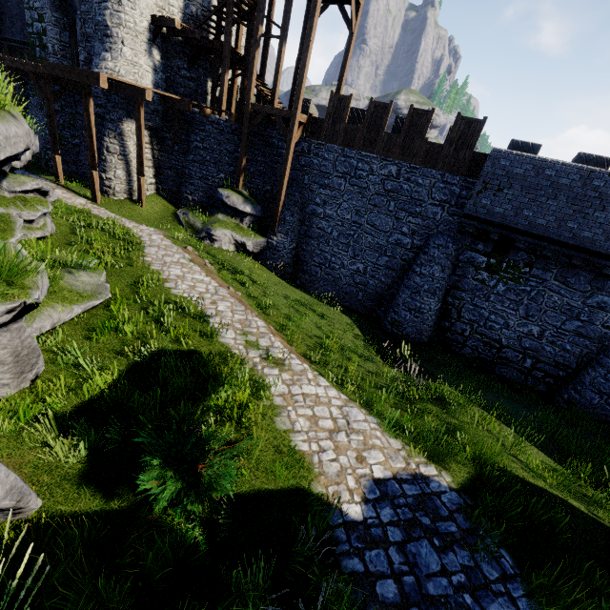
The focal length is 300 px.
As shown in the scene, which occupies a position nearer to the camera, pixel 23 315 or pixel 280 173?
pixel 23 315

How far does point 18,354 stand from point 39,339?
1.57m

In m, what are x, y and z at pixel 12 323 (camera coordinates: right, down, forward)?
(-4.50, 0.29, 4.70)

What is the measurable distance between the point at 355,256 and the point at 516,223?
23.9ft

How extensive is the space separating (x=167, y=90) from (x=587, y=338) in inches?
1008

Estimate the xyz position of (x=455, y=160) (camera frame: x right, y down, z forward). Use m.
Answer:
(6.44, -6.19, 13.08)

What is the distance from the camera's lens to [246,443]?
5.20m

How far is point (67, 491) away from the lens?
13.8ft

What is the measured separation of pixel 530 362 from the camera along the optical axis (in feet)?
45.6

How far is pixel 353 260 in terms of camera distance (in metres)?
16.8

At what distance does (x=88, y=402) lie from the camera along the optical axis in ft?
18.0

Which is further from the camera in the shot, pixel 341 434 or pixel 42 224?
pixel 42 224

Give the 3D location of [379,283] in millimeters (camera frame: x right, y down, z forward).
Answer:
(4028, -1155, 16422)

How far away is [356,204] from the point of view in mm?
15797

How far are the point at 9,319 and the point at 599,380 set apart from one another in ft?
57.1

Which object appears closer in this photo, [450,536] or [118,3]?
[450,536]

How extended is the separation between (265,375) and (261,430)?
1.63m

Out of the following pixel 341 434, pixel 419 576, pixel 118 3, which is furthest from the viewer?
pixel 118 3

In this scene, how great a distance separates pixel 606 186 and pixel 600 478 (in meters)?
9.62

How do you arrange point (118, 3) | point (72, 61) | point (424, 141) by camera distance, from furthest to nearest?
point (72, 61)
point (118, 3)
point (424, 141)

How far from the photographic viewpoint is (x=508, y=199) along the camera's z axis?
12.2 metres

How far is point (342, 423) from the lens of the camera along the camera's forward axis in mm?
6523

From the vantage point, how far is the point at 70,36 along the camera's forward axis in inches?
738
